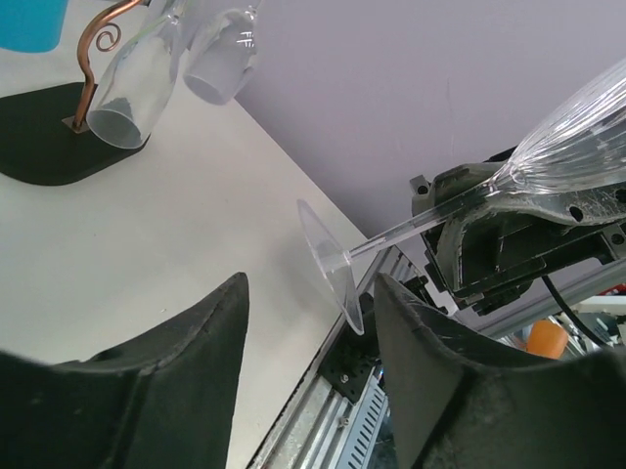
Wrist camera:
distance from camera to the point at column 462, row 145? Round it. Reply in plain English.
About 71 centimeters.
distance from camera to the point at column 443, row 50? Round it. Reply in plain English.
About 66 centimeters.
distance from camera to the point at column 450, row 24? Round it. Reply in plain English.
About 64 centimeters.
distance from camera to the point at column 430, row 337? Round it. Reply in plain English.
About 8 centimeters.
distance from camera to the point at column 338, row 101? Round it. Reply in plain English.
About 76 centimeters.
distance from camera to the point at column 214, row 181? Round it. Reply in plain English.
About 60 centimeters.
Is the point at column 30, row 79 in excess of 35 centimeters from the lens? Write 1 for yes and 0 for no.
1
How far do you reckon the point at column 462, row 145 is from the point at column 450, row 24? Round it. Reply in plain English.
I get 20 centimeters.
